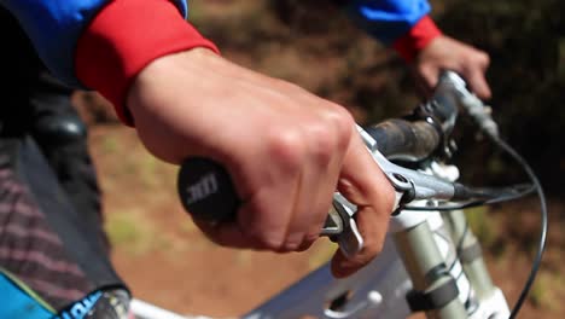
To fit around the black handlebar grip seen at [208, 191], the fingers should spread 29 mm.
Given the black handlebar grip seen at [208, 191] and the brake lever seen at [403, 196], the farther one from the lens is the brake lever.
